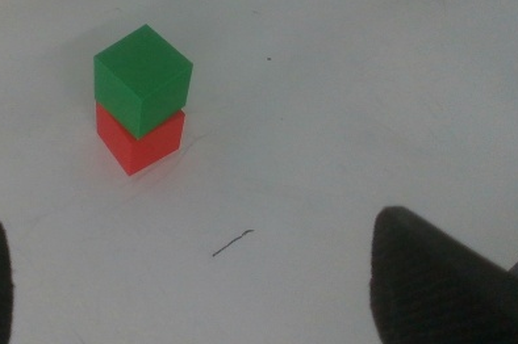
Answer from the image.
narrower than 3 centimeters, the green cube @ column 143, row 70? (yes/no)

no

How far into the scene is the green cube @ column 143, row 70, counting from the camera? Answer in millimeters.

approx. 412 millimeters

